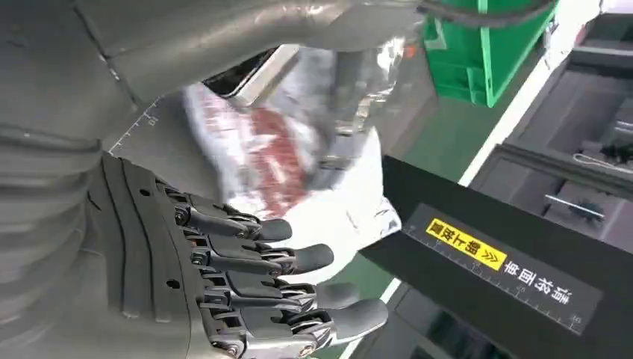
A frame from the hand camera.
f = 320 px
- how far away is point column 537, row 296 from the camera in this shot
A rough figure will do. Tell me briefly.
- The depth of point column 537, row 296 is 334 mm.
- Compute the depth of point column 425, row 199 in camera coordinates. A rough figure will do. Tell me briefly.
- The distance from the camera to point column 425, row 199 is 445 mm.
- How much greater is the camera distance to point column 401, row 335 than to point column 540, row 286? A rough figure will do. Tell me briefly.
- The front-to-back separation from point column 540, row 286 back to point column 401, row 335 is 2170 mm.
